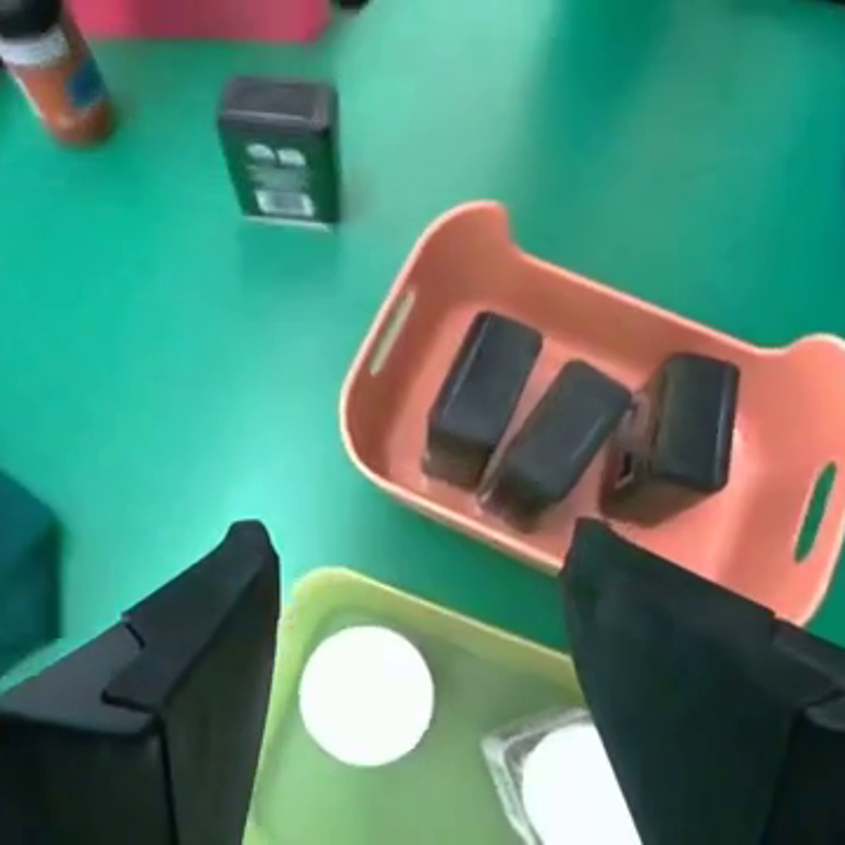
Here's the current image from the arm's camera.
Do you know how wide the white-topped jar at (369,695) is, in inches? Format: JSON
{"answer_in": 1.8}

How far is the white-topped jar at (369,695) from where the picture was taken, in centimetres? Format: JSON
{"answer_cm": 26.1}

